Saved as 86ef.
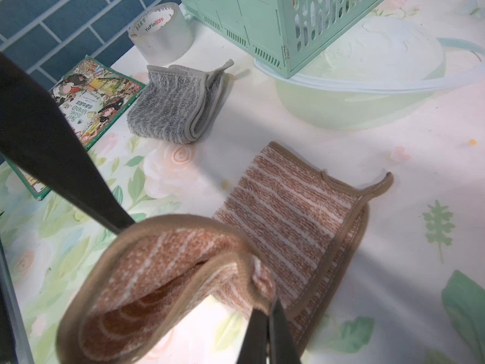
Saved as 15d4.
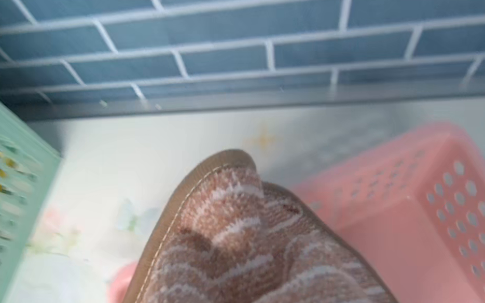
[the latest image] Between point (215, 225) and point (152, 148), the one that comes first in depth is point (215, 225).
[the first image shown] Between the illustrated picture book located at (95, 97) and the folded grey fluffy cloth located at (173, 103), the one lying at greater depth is the illustrated picture book.
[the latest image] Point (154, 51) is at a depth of 14.2 inches.
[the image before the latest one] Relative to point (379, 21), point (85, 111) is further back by 4.9 inches.
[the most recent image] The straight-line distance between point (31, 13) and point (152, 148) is 6.2 inches.
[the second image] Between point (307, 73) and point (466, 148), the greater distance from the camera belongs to point (307, 73).
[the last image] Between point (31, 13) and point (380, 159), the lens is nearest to point (380, 159).
